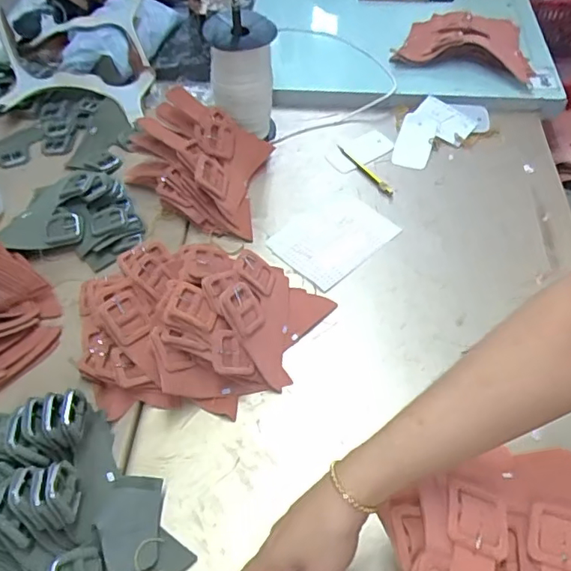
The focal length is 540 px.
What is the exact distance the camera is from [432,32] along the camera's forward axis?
0.92m

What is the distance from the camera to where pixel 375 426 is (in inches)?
23.23

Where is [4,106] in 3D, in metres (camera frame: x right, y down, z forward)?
(-0.443, -0.282, 0.857)

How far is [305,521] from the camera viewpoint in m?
0.40

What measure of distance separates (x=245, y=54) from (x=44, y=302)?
400 mm

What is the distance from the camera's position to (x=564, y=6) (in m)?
1.44

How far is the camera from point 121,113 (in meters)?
0.87

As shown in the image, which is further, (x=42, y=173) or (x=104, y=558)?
(x=42, y=173)

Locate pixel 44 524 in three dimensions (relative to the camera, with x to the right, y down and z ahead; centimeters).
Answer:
(-20.1, 19.9, 45.3)

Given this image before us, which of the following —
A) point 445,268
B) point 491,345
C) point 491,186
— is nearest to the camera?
point 491,345

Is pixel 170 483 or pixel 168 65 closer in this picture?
pixel 170 483

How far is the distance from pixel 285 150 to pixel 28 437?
52.2 centimetres

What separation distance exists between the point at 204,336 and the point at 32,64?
2.203ft

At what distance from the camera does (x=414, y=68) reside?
0.90 metres

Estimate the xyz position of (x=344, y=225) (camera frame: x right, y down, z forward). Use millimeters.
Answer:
(80, -82, 745)

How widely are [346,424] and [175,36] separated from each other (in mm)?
765

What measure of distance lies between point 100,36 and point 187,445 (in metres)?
0.69

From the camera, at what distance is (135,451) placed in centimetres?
55.7

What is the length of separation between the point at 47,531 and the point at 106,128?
1.986 ft

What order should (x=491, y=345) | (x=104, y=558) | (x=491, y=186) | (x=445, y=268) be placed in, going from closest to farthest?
(x=491, y=345)
(x=104, y=558)
(x=445, y=268)
(x=491, y=186)

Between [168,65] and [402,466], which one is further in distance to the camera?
[168,65]

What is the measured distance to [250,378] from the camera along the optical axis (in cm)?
58.7

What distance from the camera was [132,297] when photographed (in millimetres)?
598
